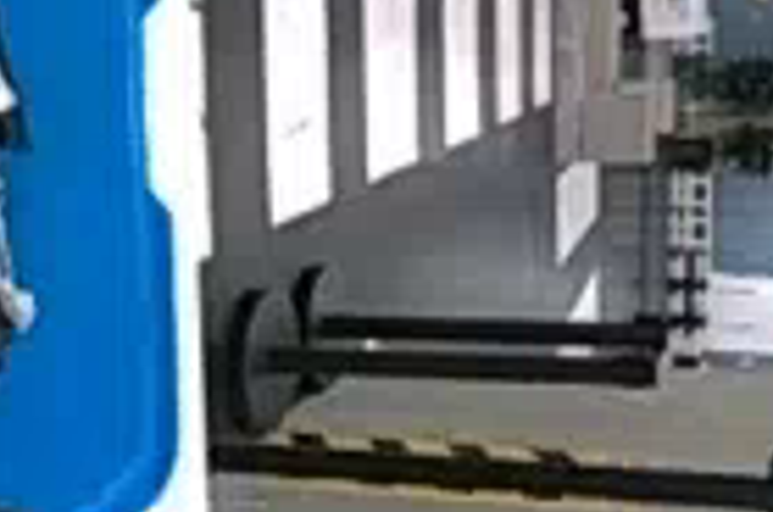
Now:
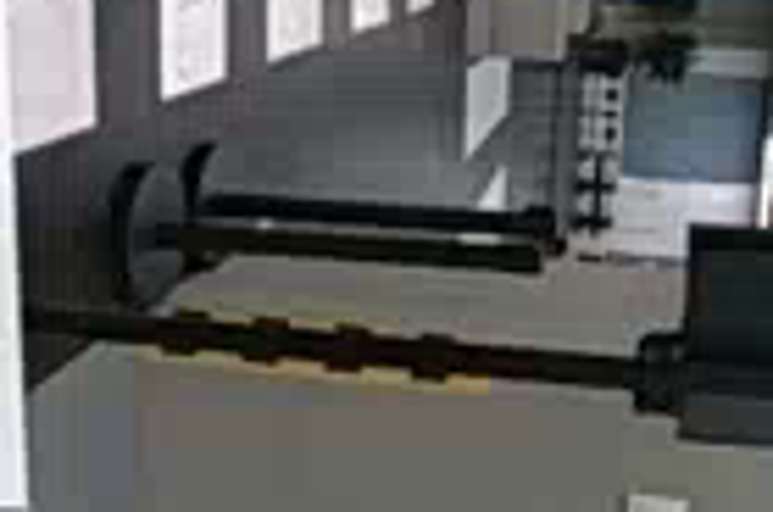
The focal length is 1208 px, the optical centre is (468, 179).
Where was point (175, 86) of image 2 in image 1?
[284, 211]
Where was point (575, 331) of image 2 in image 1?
[694, 446]
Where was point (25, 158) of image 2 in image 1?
hidden
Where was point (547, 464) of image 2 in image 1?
out of view
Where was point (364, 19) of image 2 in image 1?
[457, 133]
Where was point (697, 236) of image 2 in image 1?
out of view
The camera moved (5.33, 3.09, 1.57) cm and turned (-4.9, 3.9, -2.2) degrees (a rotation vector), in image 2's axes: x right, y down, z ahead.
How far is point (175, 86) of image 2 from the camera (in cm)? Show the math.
Same point in image 1: (284, 211)
Lens distortion: small
With the camera's turn undone = (284, 211) rotated by (4.9, -3.9, 2.2) degrees = (199, 99)
Disparity in x = 199 - 175 = 24 px
Pixels from centre = 199 - 468 = -269 px
Depth = (focal length * move right - pixels from centre * move ahead) / disparity = (1208 * 5.33 - (-269) * 1.57) / 24 = (6438.64 - (-422.33)) / 24 = 6860.97 / 24 = 285.9 cm
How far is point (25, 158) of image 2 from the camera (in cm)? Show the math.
Same point in image 1: hidden, so can't triangulate
Depth ≈ 217.3 cm
